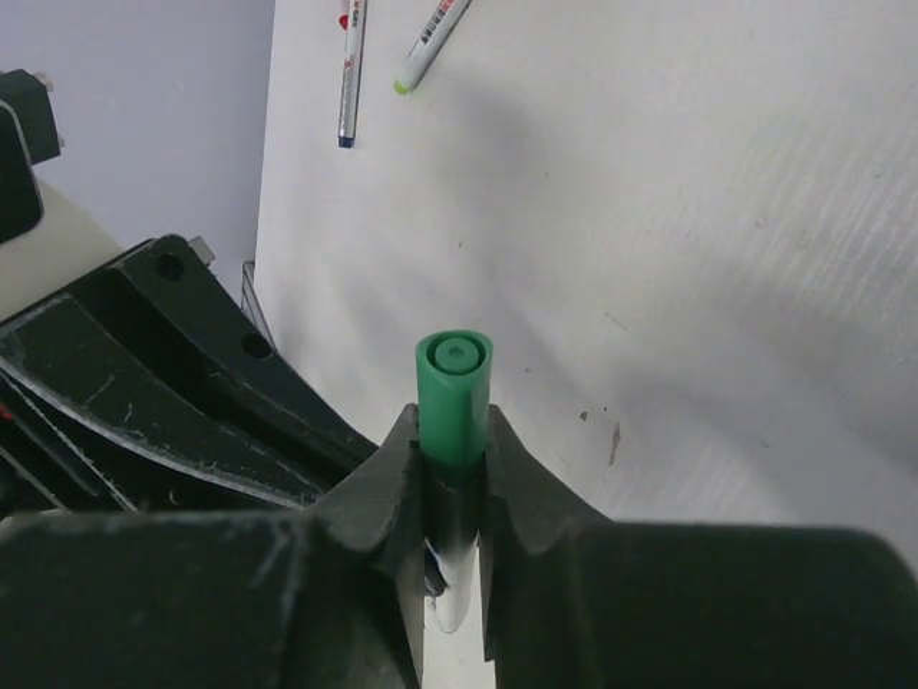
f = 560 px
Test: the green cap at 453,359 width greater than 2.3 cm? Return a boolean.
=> False
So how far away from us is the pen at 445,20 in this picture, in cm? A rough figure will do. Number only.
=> 26
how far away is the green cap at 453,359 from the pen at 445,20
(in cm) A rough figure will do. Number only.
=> 23
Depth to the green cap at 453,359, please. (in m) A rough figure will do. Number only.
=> 0.09
